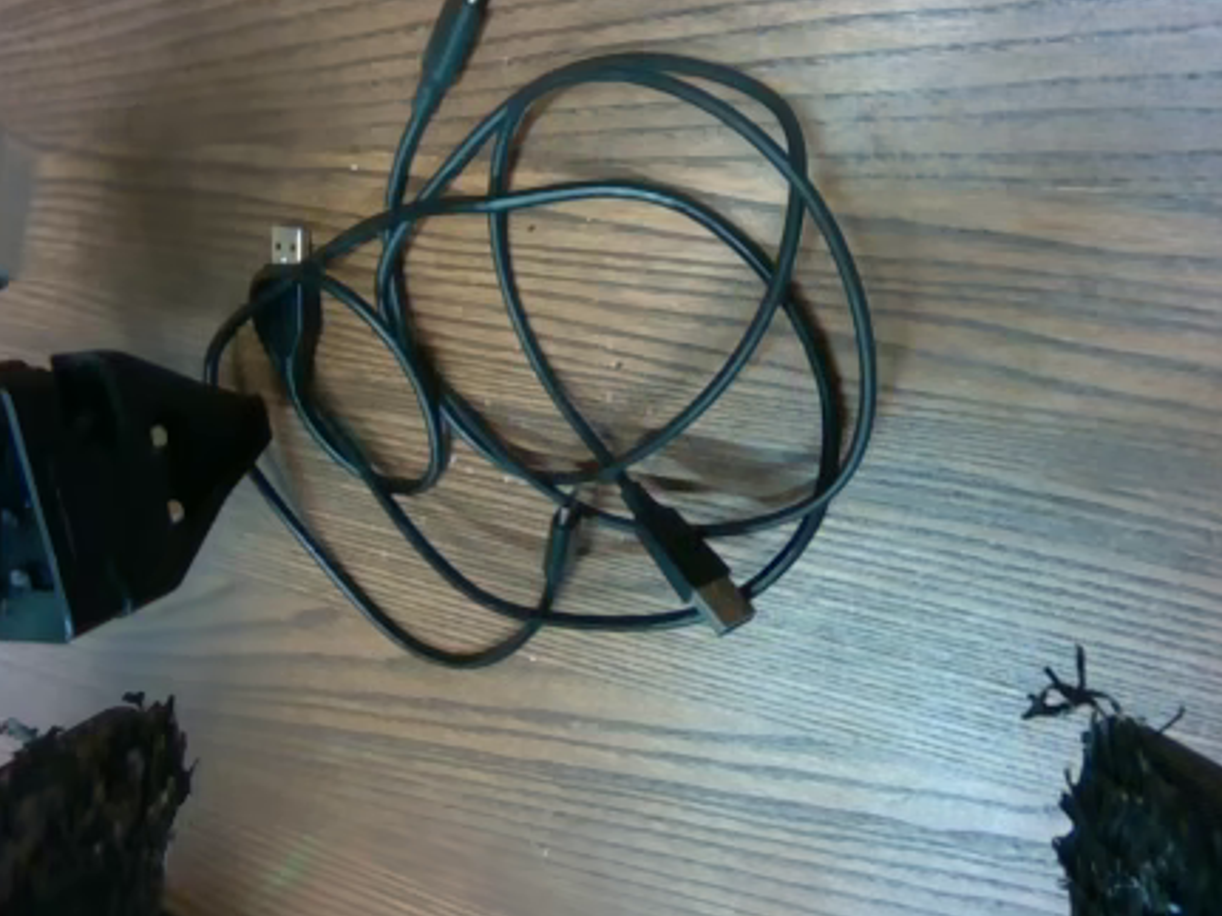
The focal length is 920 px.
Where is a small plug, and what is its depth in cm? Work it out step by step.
Location: (690, 565)
Edges: (623, 499), (744, 619)
Size in the image = √((744 − 623)² + (619 − 499)²) = 170 px
True size ≈ 4.7 cm
Depth = focal length × true size ÷ size in the image = 920 × 4.7 ÷ 170 = 25.4 cm
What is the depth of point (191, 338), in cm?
32.6
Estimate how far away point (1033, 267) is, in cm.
21.3
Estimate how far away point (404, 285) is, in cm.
28.3
